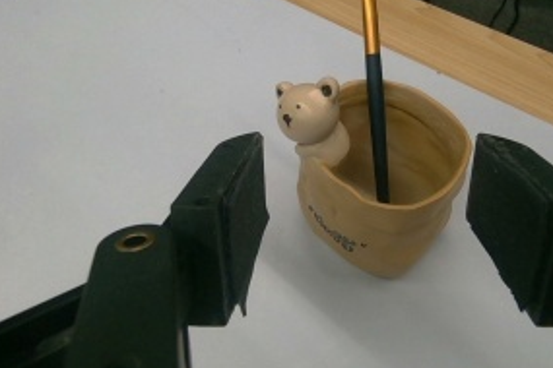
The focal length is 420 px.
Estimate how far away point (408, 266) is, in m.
0.217
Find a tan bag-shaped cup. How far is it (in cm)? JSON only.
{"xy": [379, 235], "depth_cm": 18.7}
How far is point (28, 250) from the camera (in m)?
0.249
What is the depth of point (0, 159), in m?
0.291
